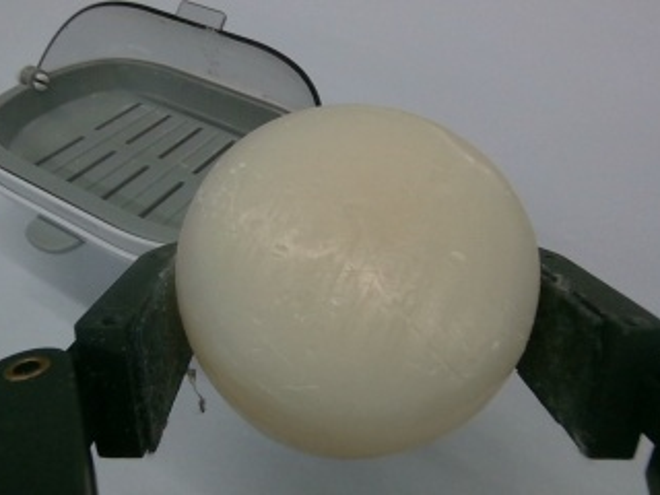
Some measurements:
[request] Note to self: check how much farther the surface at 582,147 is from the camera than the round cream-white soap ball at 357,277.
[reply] 140 mm
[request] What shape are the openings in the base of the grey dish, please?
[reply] Long, narrow slots
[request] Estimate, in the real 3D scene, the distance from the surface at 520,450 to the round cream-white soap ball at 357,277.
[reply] 114 mm
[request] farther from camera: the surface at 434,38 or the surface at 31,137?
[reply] the surface at 434,38
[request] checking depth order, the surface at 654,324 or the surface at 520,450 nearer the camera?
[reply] the surface at 654,324
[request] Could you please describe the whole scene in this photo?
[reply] Two dark gripper jaws are holding a smooth, cream-coloured round object with light scratches on its surface. Behind it, a grey dish with a slotted base and a raised see-through lid rests on a plain pale surface.
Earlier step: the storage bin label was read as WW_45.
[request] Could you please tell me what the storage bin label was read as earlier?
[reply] The storage bin label was read as WW_45.
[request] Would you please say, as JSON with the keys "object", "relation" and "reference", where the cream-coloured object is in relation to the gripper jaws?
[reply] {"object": "cream-coloured object", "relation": "between", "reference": "gripper jaws"}
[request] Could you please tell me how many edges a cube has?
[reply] Twelve edges
